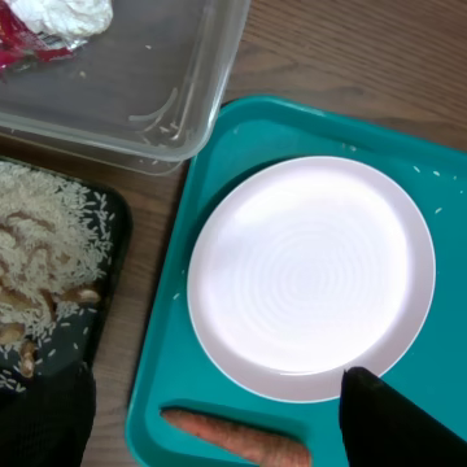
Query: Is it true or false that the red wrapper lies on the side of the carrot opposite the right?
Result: true
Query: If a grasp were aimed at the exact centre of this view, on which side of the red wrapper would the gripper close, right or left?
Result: right
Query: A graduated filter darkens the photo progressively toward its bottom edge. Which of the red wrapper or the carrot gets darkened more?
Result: the carrot
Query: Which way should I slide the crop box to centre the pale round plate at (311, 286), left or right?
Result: right
